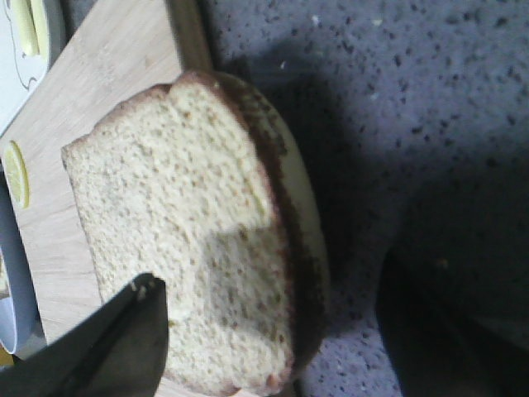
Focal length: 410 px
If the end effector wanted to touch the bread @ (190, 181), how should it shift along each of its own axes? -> left: 0.027 m; up: 0.026 m; forward: 0.028 m
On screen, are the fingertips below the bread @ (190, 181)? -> yes
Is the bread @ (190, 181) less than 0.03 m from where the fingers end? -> no
